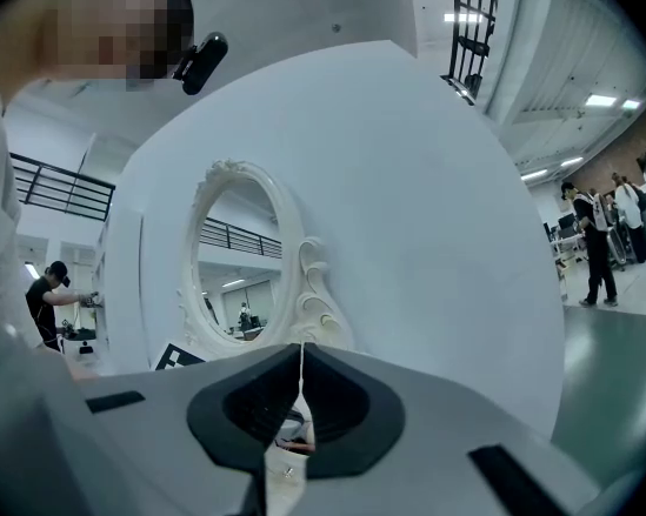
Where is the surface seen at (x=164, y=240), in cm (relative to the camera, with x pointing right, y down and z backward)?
(-86.7, -9.8, -75.9)

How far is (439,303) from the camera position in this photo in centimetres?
35.5

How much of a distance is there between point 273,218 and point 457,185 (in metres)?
0.513

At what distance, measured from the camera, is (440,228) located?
14.64 inches

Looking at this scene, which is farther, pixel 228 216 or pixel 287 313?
pixel 228 216

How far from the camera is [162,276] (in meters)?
0.726

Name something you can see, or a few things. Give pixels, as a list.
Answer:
- mirror [241, 272]

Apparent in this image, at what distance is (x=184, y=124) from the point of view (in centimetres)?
93.5

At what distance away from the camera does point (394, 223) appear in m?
0.402

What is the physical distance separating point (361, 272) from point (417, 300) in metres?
0.140

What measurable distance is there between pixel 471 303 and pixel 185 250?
94.6 centimetres

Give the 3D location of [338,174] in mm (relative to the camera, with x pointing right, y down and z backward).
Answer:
(44, -227, -458)

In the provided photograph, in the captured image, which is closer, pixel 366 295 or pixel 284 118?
pixel 366 295

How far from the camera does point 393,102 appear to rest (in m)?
0.443

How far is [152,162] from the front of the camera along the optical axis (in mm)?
1066

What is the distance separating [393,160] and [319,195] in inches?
8.63

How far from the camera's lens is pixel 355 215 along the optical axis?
430 mm

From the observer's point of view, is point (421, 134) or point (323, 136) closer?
point (421, 134)
